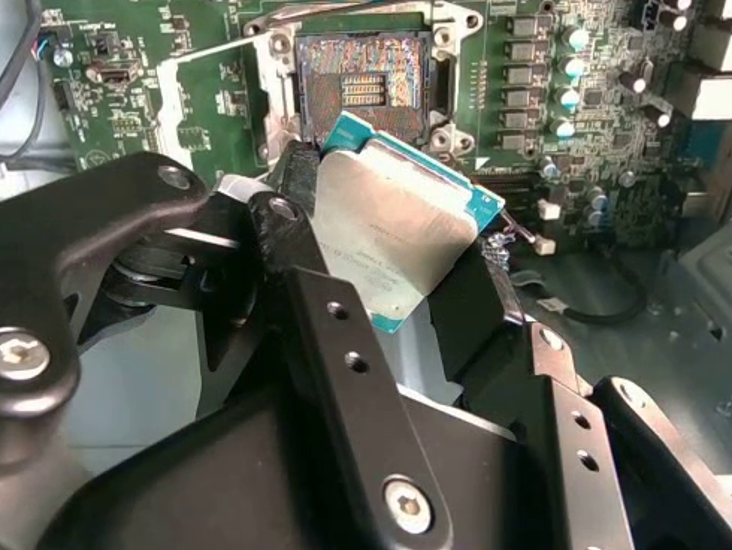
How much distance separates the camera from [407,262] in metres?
0.148

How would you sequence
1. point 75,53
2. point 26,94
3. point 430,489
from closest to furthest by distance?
point 430,489
point 75,53
point 26,94

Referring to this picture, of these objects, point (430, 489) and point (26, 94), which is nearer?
point (430, 489)

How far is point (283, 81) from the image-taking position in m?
0.258

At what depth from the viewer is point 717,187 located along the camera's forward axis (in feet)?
0.896

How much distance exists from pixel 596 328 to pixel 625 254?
0.208ft

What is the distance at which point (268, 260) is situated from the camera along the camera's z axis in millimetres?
102

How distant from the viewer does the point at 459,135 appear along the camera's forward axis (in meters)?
0.279

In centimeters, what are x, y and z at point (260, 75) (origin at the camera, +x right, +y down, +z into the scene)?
(-4.5, -8.6, 24.9)

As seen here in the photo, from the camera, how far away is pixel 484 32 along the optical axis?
0.254 metres

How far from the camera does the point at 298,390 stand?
8.0cm

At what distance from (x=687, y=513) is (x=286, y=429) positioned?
6.3 centimetres

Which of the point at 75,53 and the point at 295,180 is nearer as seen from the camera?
the point at 295,180

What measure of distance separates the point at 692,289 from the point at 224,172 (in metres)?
0.219

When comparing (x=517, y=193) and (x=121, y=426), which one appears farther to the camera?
(x=517, y=193)

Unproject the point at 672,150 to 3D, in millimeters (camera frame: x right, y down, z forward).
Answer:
(148, -60, 286)

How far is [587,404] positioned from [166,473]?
69 mm

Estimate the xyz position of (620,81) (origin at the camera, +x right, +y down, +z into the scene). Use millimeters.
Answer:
(115, -88, 267)

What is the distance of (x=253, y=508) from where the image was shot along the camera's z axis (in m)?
0.063

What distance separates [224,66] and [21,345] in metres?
0.224

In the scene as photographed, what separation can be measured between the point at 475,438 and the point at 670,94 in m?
0.239

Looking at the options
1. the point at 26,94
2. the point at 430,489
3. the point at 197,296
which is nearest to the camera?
the point at 430,489

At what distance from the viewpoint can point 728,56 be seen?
23.5cm
